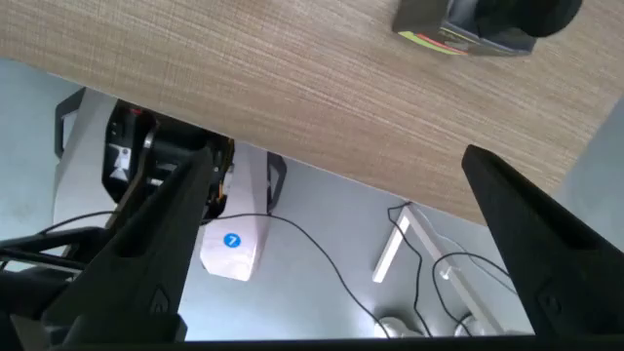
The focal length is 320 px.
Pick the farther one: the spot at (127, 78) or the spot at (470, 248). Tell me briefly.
That would be the spot at (470, 248).
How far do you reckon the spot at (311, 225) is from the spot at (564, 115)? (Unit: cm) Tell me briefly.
I get 89.6 cm.
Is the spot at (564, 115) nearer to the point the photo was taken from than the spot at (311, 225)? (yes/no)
Yes.
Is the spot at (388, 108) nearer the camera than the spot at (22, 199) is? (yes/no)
Yes.
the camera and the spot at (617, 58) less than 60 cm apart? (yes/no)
Yes.
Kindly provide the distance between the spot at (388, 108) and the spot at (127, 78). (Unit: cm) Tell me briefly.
21.1 cm or so.
